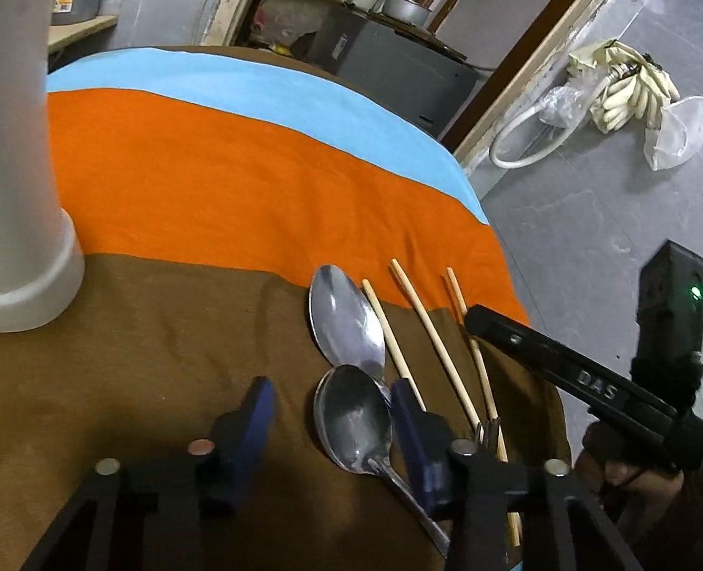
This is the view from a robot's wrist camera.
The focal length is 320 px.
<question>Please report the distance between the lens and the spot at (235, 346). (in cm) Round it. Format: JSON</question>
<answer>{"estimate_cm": 12}</answer>
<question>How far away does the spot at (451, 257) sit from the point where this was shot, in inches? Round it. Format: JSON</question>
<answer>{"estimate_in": 10}</answer>
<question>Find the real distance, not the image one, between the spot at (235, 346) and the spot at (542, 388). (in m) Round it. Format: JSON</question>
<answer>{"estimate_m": 0.22}</answer>
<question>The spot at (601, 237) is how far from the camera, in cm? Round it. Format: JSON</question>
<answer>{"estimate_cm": 56}</answer>
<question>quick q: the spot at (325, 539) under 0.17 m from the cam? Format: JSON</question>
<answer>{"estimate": true}</answer>
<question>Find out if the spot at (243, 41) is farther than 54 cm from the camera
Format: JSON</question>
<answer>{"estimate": true}</answer>
